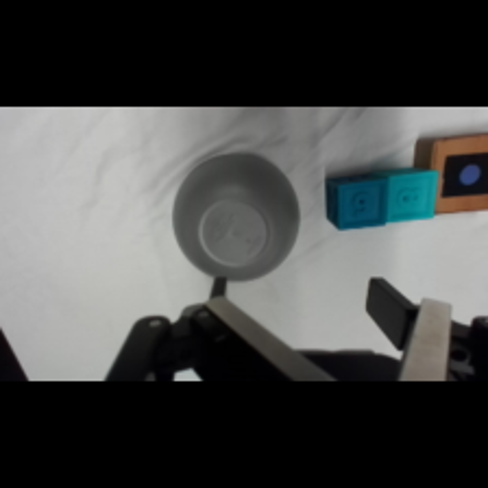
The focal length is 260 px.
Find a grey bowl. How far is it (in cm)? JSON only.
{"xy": [236, 216], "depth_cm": 30.3}
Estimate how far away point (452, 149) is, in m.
0.306
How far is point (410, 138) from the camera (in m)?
0.333
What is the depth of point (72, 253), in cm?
39.1
